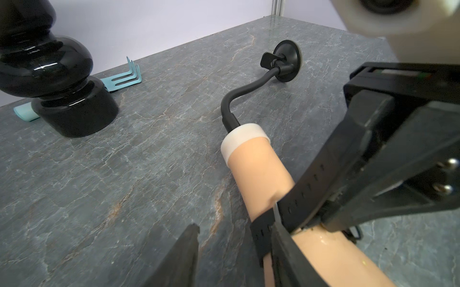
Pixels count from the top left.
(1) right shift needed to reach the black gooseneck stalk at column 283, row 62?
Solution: yes
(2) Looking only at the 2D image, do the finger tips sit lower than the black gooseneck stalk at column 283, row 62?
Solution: yes
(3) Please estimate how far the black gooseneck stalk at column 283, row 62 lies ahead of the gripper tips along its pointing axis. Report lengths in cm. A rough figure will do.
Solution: roughly 25 cm
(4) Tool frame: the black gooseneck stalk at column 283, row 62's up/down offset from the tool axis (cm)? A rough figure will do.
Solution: up: 8 cm
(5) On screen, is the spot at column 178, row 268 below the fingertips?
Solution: yes
